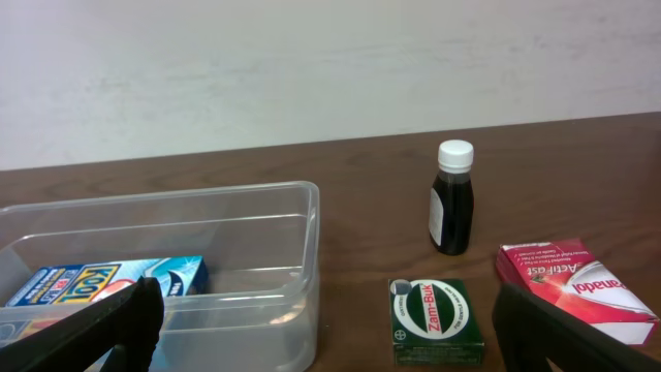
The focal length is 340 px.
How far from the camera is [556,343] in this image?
0.071 m

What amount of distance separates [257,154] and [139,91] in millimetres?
222

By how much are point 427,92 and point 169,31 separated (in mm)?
422

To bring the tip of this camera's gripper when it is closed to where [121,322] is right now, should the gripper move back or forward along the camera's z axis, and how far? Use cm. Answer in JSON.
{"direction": "back", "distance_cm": 1.8}

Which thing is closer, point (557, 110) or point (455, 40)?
point (455, 40)

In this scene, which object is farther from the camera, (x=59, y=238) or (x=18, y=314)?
(x=59, y=238)

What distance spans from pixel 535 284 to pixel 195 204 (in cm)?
29.2

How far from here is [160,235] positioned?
0.325 metres

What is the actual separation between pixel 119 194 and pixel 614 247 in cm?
64.4

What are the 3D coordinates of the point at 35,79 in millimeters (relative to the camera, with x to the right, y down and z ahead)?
(-490, -177, 557)

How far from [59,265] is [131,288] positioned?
341mm

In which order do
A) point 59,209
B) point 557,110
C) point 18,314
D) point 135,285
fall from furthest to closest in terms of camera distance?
point 557,110
point 59,209
point 18,314
point 135,285

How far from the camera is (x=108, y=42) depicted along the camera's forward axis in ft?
1.720

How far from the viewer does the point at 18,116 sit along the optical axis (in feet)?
1.939

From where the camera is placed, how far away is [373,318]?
0.286 metres

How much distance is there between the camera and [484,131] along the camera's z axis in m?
0.582

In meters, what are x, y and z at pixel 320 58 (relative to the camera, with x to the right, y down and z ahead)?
(-0.011, -0.201, 0.533)

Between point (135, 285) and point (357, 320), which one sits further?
point (357, 320)

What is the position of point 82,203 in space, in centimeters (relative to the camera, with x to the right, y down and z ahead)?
(-22.8, 1.7, 30.8)

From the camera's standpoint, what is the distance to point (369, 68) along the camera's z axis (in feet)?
1.775

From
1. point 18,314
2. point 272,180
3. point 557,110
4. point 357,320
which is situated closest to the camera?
point 18,314

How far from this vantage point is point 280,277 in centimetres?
33.8

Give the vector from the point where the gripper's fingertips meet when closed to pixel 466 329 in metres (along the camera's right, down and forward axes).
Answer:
(0.100, 0.069, 0.145)

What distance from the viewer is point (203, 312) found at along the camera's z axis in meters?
0.195

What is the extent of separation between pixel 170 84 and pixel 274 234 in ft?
1.247

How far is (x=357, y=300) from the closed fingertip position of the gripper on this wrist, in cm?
22.4

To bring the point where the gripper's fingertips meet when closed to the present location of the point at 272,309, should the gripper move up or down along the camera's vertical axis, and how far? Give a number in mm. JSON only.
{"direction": "down", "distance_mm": 39}
